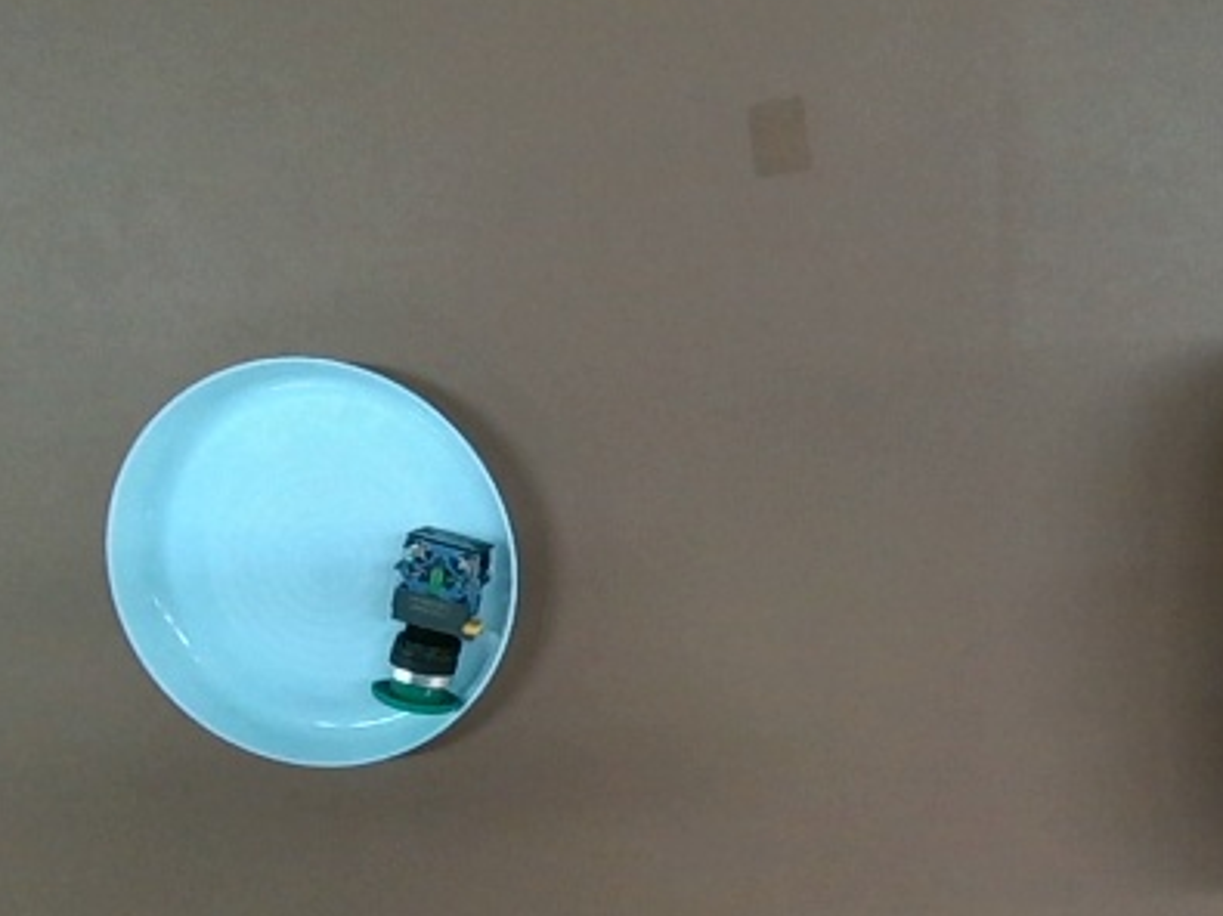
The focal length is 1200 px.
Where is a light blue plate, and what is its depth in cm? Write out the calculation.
Location: (270, 499)
Edge pixels: (109, 563), (515, 563)
Span in pixels = 515 - 109 = 406 px
Real span ≈ 18.3 cm
Depth = focal length × real span / span in pixels = 1200 × 18.3 / 406 = 54.1 cm
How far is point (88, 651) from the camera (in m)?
0.560
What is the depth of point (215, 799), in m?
0.573
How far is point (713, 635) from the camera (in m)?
0.548
